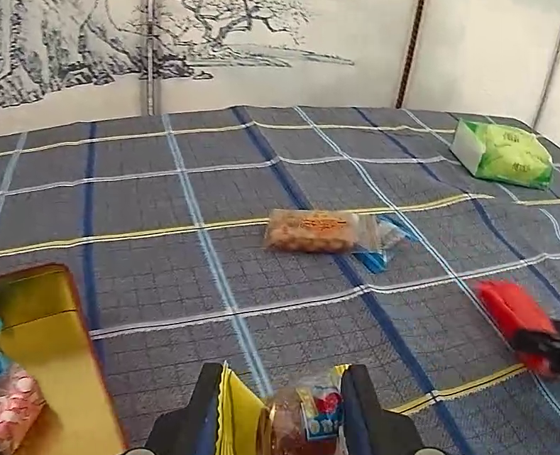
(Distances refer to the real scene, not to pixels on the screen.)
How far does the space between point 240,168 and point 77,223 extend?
7.64 inches

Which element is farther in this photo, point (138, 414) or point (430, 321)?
point (430, 321)

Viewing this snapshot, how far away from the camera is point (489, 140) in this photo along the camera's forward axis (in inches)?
21.20

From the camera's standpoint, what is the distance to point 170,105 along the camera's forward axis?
73.6cm

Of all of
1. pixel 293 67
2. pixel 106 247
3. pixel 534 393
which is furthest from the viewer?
pixel 293 67

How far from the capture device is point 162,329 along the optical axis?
0.968 ft

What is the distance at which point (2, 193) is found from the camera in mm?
414

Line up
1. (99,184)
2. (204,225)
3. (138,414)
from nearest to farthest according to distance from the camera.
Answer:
1. (138,414)
2. (204,225)
3. (99,184)

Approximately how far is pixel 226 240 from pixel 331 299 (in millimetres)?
109

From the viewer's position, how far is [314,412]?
0.348 feet

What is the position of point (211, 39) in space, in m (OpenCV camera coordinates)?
(-0.117, -0.323, 0.693)

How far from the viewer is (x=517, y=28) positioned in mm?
843

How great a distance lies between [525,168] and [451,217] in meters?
0.187

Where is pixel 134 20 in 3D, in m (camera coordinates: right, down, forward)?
(-0.235, -0.342, 0.628)

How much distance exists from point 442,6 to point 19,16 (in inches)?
30.33

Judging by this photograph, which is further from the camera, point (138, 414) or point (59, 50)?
point (59, 50)

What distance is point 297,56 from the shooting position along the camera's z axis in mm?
752

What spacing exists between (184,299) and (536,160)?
0.517 meters

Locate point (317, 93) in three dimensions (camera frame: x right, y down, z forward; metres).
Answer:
(0.071, -0.257, 0.806)

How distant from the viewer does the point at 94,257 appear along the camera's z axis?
34.7 centimetres

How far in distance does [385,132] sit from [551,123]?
0.763 meters

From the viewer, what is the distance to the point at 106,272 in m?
0.335

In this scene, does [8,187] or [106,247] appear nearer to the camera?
[106,247]
